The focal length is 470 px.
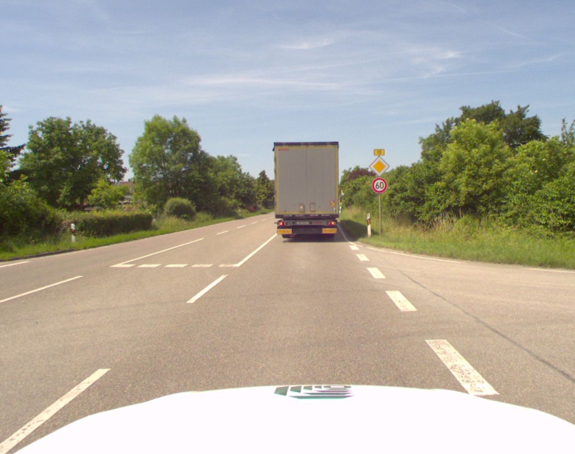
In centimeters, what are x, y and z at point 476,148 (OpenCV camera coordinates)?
(862, -355, 2102)

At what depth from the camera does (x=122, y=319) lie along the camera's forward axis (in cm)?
661

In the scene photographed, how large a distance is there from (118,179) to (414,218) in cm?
5400

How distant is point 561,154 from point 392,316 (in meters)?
16.1

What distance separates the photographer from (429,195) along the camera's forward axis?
23.1m

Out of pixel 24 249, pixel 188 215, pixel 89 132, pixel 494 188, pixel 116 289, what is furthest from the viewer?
pixel 89 132

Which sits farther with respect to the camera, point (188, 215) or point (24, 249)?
point (188, 215)

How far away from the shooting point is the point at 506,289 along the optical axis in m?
8.00

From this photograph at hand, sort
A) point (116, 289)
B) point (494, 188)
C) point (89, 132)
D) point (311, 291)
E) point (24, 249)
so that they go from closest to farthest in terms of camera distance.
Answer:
point (311, 291)
point (116, 289)
point (24, 249)
point (494, 188)
point (89, 132)

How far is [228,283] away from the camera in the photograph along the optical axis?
928 cm

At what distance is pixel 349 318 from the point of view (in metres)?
6.32

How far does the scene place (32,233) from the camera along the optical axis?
67.4ft

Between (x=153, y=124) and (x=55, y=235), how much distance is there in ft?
85.8

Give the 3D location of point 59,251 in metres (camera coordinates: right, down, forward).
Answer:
(-8.42, 0.88, 17.93)

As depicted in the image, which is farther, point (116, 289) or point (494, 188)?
point (494, 188)

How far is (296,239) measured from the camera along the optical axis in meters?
19.9

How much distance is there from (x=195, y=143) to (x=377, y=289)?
142 ft

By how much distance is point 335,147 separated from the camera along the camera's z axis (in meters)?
18.1

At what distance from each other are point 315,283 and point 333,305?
199cm

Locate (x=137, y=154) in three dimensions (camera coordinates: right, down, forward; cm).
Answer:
(-1523, -733, 4848)

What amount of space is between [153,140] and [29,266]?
35461mm

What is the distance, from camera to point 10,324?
648 centimetres

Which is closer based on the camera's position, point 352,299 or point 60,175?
point 352,299
